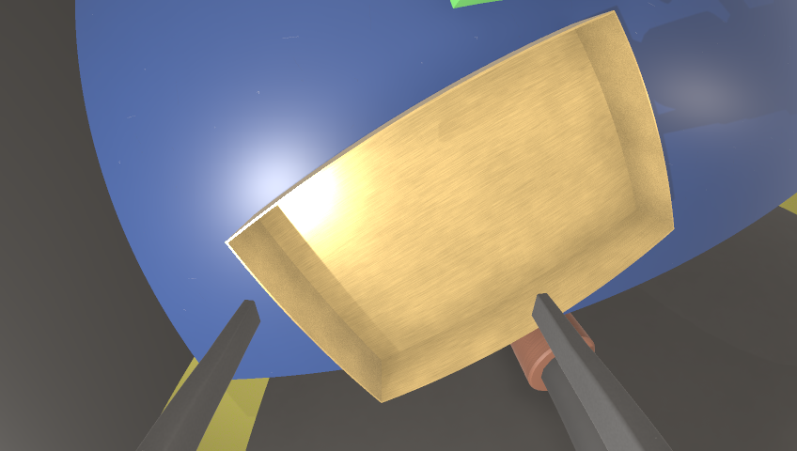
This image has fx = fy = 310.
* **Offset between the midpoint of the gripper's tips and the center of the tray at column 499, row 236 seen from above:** 7.2 cm
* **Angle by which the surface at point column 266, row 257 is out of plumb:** 0°
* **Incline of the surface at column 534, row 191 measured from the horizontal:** 0°
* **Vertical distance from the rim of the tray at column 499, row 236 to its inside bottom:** 5.4 cm
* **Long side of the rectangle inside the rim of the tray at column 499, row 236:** 30.5 cm
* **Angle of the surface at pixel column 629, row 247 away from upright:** 0°
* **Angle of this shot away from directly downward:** 21°
